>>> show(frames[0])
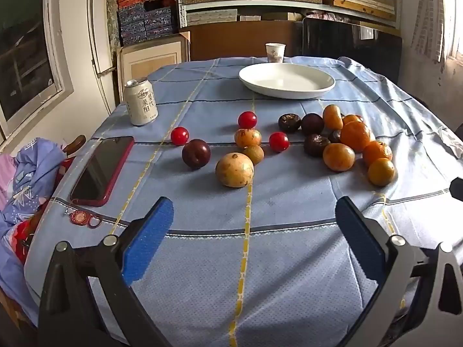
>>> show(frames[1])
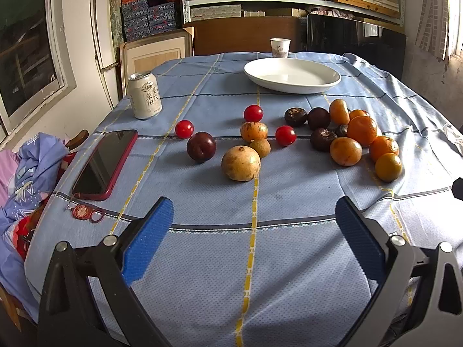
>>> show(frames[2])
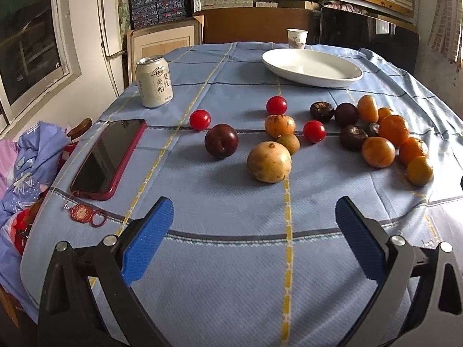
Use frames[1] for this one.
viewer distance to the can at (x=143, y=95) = 33.6 centimeters
